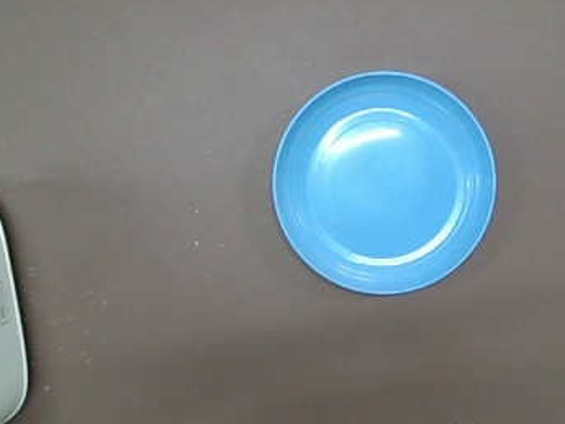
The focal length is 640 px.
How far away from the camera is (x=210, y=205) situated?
1.953 ft

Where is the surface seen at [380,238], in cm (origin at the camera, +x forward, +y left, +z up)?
(58.0, -9.0, -2.4)

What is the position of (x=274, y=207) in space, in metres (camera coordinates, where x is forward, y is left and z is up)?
(0.592, 0.007, 0.005)

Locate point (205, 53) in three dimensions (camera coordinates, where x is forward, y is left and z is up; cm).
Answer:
(58.9, 7.1, 14.7)

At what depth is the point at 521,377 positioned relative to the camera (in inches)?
23.08

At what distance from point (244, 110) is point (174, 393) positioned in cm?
27.5

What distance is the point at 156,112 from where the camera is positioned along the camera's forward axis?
1.948 feet

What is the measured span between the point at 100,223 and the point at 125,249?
34 mm

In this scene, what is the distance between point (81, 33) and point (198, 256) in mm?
234

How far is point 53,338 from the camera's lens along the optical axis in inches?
23.95

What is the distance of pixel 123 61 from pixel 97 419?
13.35 inches

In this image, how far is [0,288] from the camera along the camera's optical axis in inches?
22.54

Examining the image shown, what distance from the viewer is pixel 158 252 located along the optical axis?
0.600 m

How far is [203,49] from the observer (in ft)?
1.932

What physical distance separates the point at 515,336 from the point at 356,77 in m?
0.282

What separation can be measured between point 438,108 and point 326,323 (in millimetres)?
222

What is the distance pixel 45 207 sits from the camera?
603mm

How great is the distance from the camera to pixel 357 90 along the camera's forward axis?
0.568 metres
